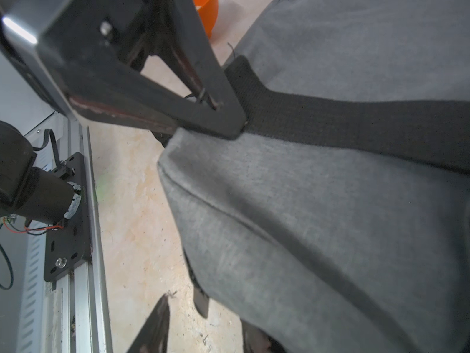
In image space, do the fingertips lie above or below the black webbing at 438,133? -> below
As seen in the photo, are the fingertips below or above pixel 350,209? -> below
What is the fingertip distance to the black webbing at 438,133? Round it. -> 12 centimeters
